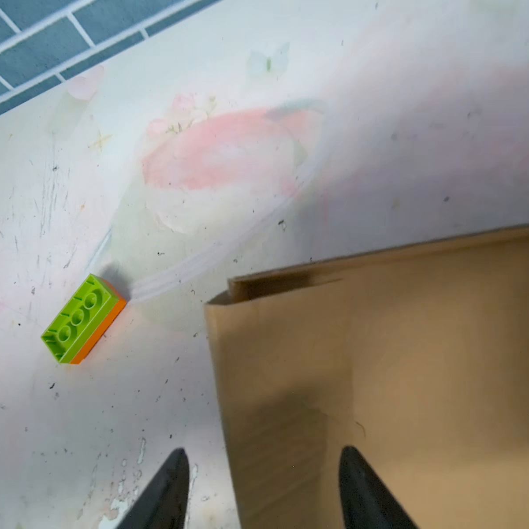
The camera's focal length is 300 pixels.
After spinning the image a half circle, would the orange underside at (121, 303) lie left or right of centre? Right
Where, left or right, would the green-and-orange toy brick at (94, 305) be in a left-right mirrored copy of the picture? Right
